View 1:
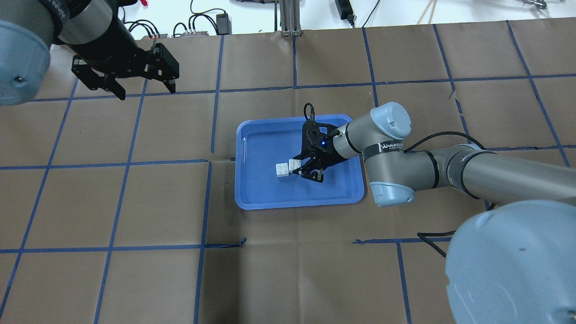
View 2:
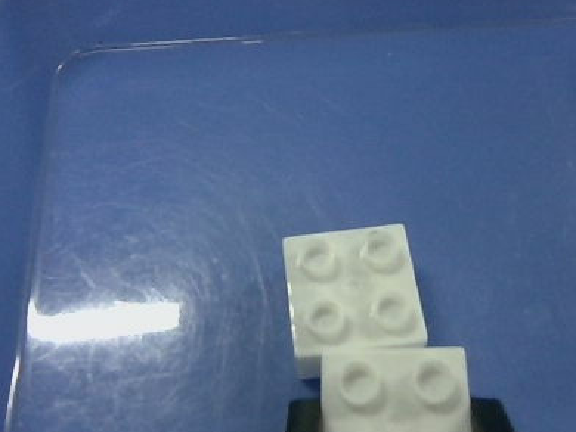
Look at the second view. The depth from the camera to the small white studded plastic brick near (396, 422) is 14.8 centimetres.
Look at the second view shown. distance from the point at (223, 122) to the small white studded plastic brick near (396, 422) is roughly 11.3 centimetres
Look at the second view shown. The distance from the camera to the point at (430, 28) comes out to 23.7 centimetres.
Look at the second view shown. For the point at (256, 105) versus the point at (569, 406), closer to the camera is the point at (569, 406).
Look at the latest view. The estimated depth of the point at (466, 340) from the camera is 18.2 centimetres.
